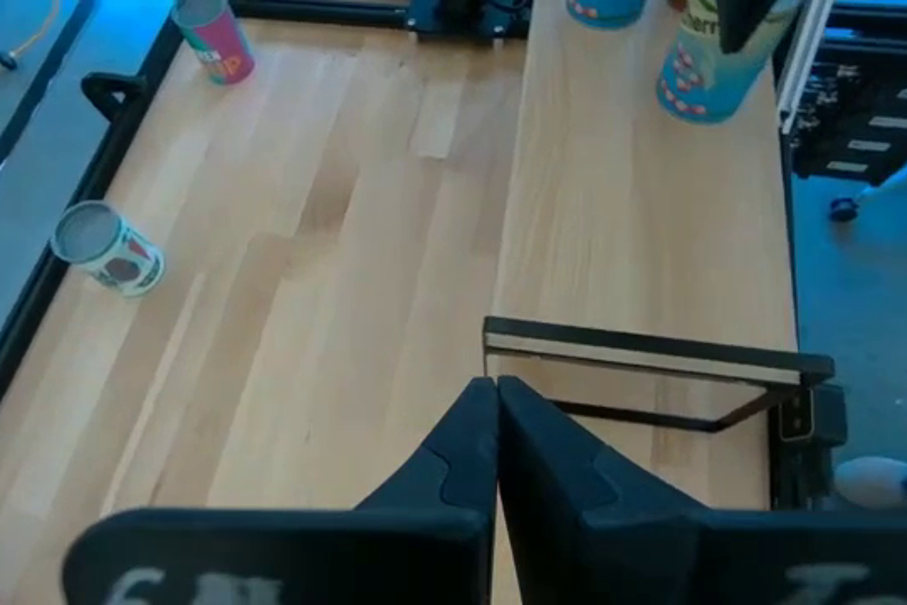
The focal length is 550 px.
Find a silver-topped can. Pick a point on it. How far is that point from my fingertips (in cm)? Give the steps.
Where the fingertips would meet: at (490, 403), depth ≈ 11.0 cm
Silver-topped can: at (96, 242), depth ≈ 50.6 cm
Ahead = object depth - fingertip depth = 50.6 - 11.0 = 39.6 cm
Right of the fingertips ≈ -33.2 cm
Down from the fingertips ≈ -8.1 cm
Straight-line distance = √(ahead² + right² + down²) = √(39.6² + (-33.2)² + (-8.1)²) = 52.3 cm
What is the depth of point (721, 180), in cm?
39.9
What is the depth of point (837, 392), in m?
0.42
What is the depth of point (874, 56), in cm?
59.1
